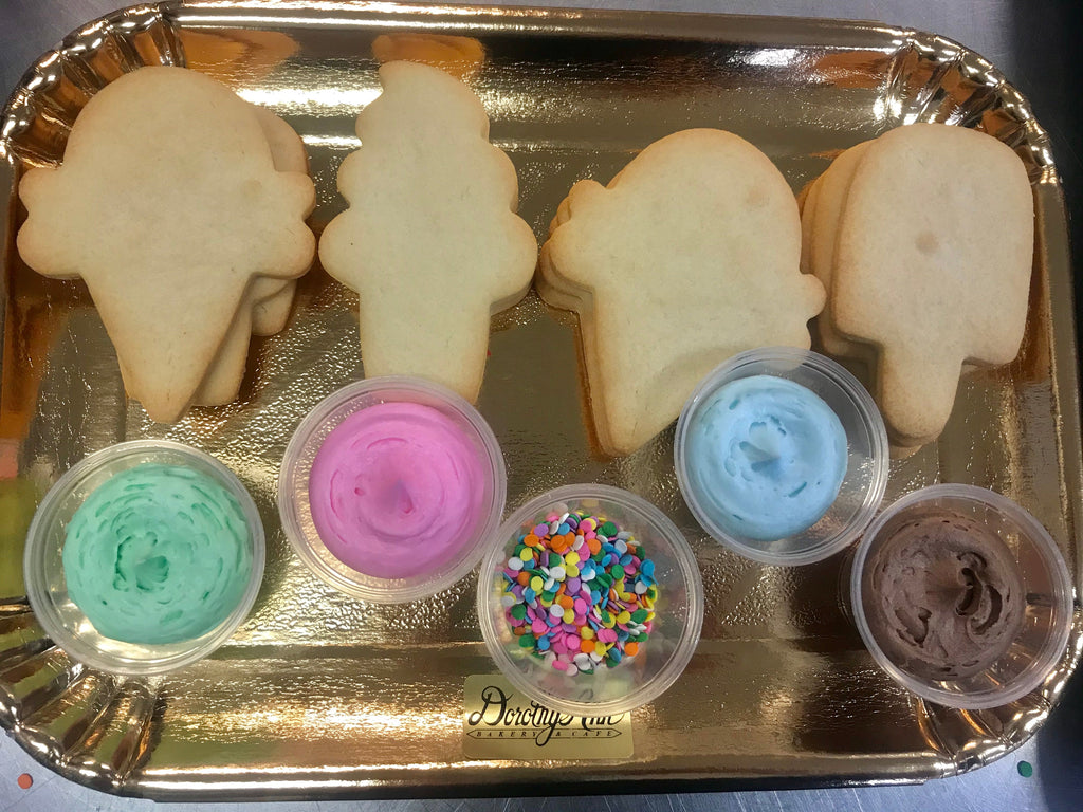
Question: How broad is the clear plastic container located at 53,566?
Answer: 72 millimetres.

Question: Does a 30 millimetres opening suffice to grasp the pink frosting located at 398,490 across its width?
Answer: No.

Question: Give the depth of the bakery logo sticker located at 534,726 relative to the camera.
Answer: 320 millimetres.

